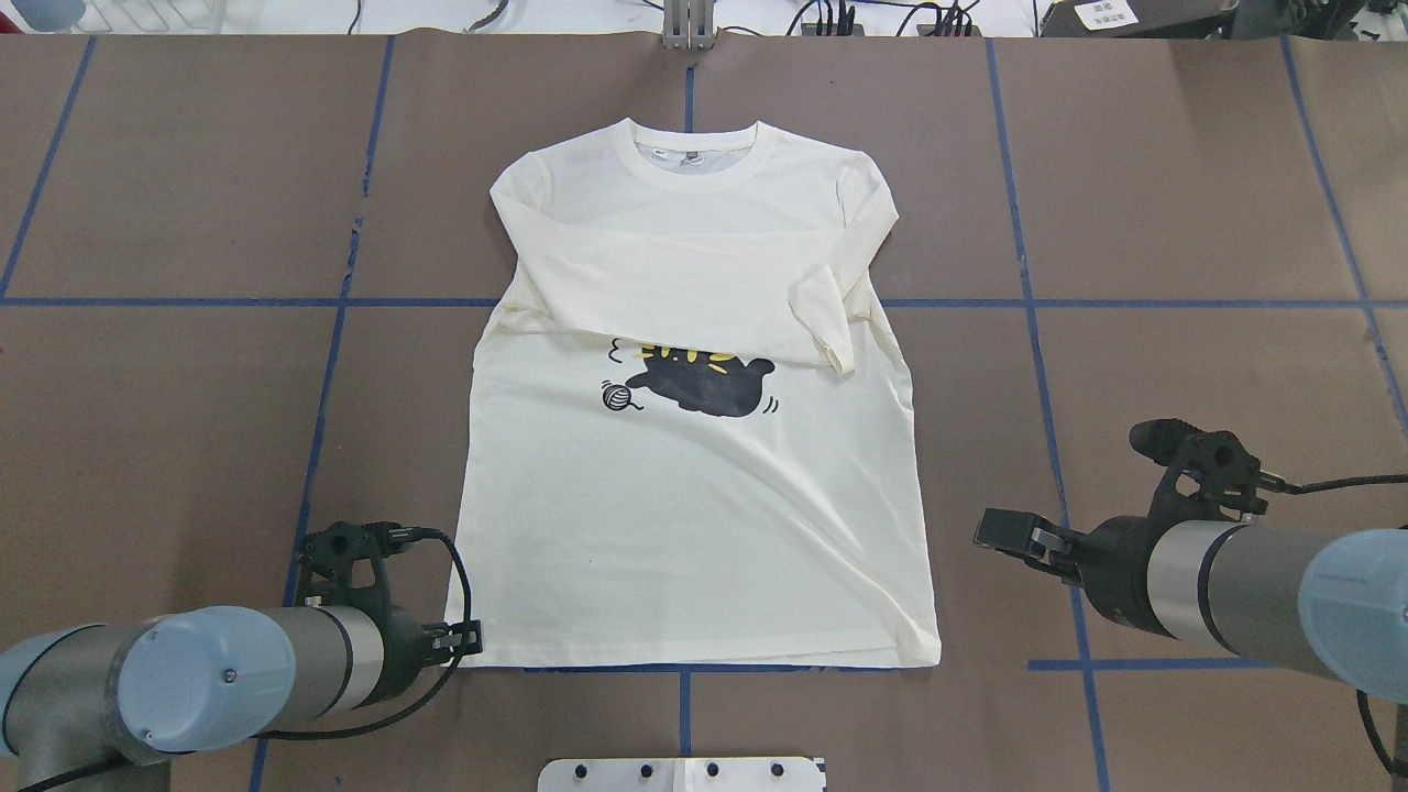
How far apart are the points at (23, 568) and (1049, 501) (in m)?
1.06
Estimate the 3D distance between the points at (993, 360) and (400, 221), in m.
0.72
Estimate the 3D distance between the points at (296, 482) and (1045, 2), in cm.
124.7
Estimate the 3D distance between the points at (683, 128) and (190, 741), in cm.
81.7
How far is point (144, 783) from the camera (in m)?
0.46
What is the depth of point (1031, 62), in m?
1.03
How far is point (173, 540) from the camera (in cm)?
79.3
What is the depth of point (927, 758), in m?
0.73
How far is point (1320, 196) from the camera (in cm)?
96.4
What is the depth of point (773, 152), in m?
0.97
